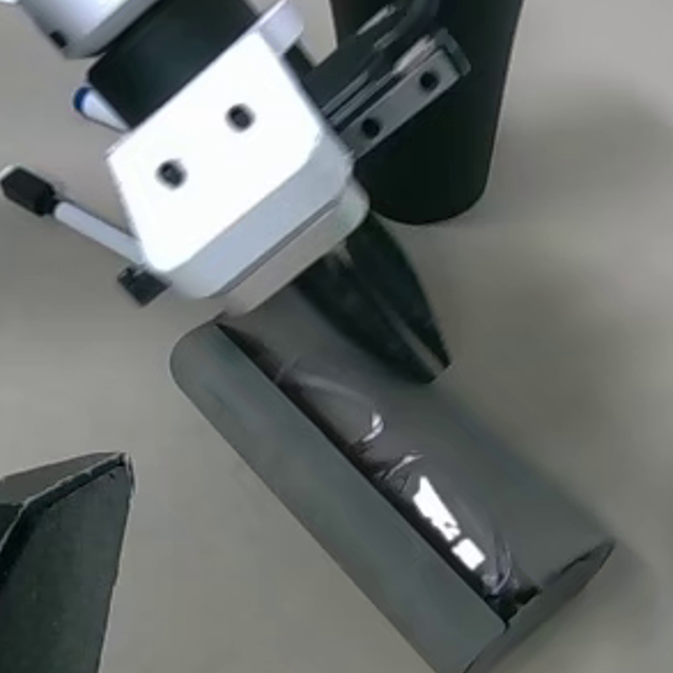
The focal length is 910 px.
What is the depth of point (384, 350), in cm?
30.2
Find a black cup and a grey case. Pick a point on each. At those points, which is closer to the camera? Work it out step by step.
Black cup: at (430, 19), depth ≈ 22.6 cm
Grey case: at (384, 499), depth ≈ 27.7 cm
Depths: 22.6 < 27.7
Answer: black cup
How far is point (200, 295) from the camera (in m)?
0.205
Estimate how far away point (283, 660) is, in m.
0.273
